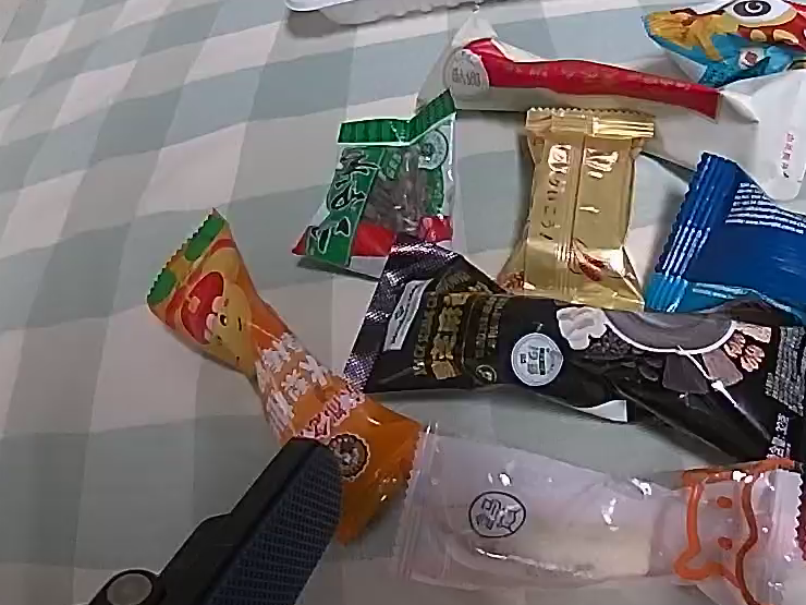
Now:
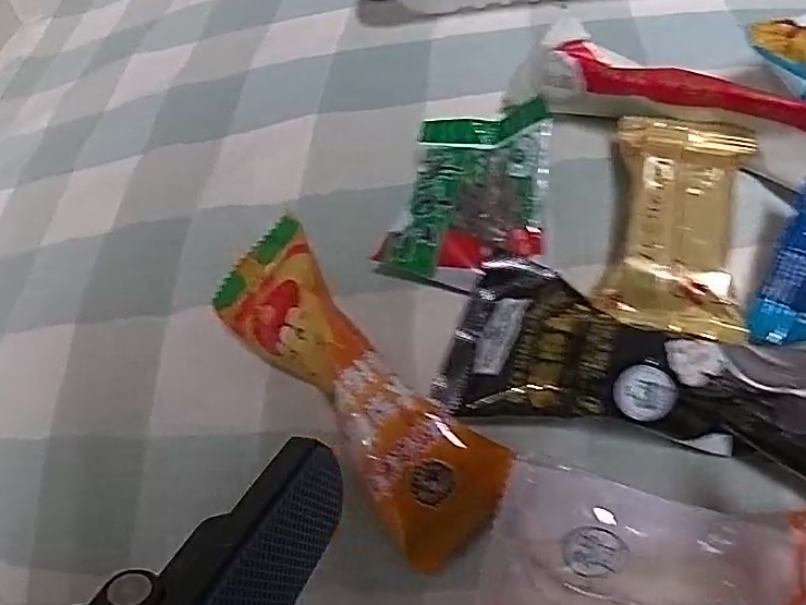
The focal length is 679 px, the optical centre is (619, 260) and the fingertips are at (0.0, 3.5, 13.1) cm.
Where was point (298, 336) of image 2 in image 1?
[221, 322]
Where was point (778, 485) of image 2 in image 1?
[672, 446]
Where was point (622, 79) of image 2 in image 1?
[525, 72]
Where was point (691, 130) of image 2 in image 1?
[592, 117]
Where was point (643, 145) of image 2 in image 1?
[546, 134]
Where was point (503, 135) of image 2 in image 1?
[415, 132]
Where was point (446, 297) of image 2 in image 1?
[359, 284]
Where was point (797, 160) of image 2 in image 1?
[694, 140]
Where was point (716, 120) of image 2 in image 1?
[616, 107]
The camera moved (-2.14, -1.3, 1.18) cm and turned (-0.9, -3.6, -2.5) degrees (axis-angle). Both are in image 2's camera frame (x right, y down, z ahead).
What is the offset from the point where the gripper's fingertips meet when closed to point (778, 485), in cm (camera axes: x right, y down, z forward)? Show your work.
In image 1: (672, 446)
Lens distortion: too large to triangulate
Estimated depth ~ 21.2 cm
Right of the camera ~ 5.3 cm
Down from the camera ~ 7.5 cm
From the fingertips = (right, down, depth) - fingertips = (5.3, 7.5, 21.2) - (0.0, 3.5, 13.1) = (5.3, 4.0, 8.1) cm
Is that point where the fingertips would close? no
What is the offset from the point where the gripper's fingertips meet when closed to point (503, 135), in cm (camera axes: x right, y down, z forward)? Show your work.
In image 1: (415, 132)
Lens distortion: too large to triangulate
Estimated depth ~ 29.3 cm
Right of the camera = (x - centre x) * depth / focal length = (503 - 619) * 29.3 / 679 = -5.0 cm
Down from the camera = (y - centre y) * depth / focal length = (135 - 260) * 29.3 / 679 = -5.4 cm
From the fingertips = (right, down, depth) - fingertips = (-5.0, -5.4, 29.3) - (0.0, 3.5, 13.1) = (-5.0, -8.9, 16.2) cm
Is that point where the fingertips would close? no
